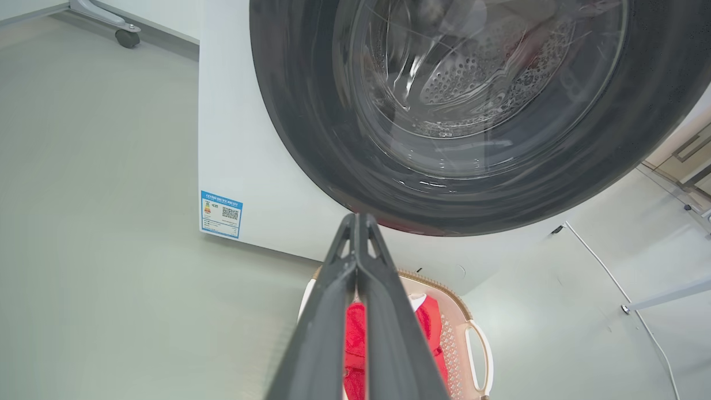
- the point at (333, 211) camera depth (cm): 52.2
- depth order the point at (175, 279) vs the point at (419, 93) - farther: point at (175, 279)
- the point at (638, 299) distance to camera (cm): 108.8
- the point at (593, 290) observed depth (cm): 100.7
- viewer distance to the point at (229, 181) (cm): 49.8
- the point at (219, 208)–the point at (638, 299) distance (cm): 157.5
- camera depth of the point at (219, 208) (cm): 53.4
